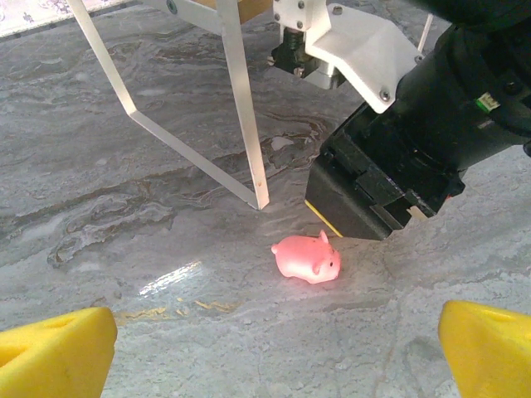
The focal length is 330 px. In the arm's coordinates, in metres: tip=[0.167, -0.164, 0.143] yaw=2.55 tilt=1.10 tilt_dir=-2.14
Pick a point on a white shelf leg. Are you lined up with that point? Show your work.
White shelf leg: pixel (241, 99)
Going straight down, the gripper lands at: (282, 388)
Gap right in the image: about -0.020 m
Gap up in the image: about 0.131 m
Image right, in the arm's axes = (cos(yaw), sin(yaw)) = (cos(2.55), sin(2.55)) = (-0.830, 0.558)
Image up, in the arm's axes = (-sin(yaw), cos(yaw)) = (-0.558, -0.830)
Move = gap right * image right + gap up * image up = -0.020 * (-0.830, 0.558) + 0.131 * (-0.558, -0.830) = (-0.056, -0.120) m
Target = tip + move = (0.167, -0.164) + (-0.056, -0.120) = (0.111, -0.284) m
Length of the move = sqrt((-0.056)^2 + (-0.120)^2) = 0.132 m
Lined up (within 0.02 m)? 0.132 >= 0.02, so no
